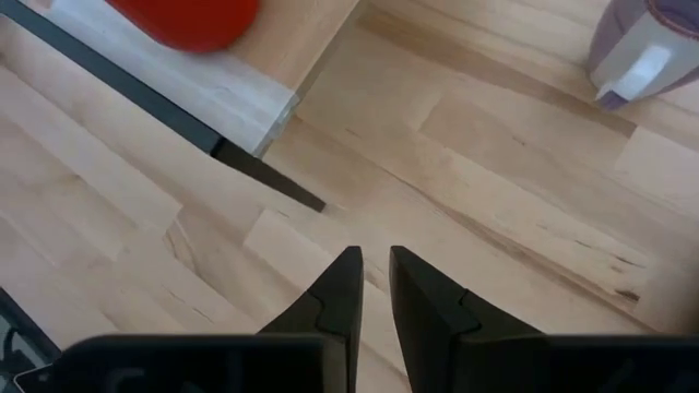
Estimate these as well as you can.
The left/right displacement of the cup located at [644, 48] relative to the tool tip is 0.173 m to the right.
The gripper's remaining advance to be level with the cup located at [644, 48] is 0.140 m.
The tool-frame vertical offset from the gripper line to the cup located at [644, 48] comes out to 0.066 m up.
